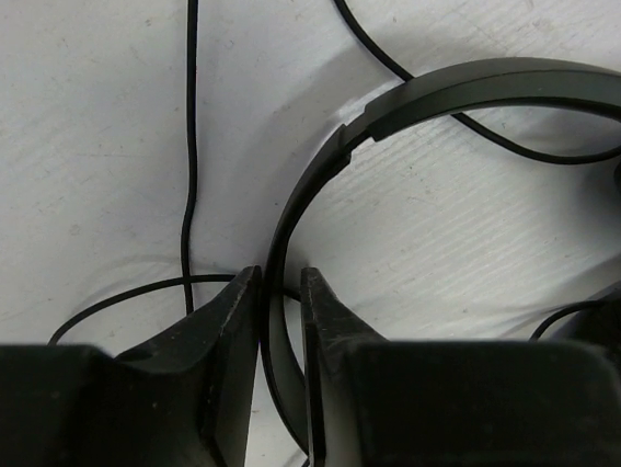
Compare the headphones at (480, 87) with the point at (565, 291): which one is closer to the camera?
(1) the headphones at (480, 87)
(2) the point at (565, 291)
1
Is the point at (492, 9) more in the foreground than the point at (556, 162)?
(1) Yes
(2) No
1
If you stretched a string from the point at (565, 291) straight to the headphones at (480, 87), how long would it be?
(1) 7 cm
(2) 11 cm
2
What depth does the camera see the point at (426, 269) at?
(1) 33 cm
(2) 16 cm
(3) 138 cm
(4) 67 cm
2
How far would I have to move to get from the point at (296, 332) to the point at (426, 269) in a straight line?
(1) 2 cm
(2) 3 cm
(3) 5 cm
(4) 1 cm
3
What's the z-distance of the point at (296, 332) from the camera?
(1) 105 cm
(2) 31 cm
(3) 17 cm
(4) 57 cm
3
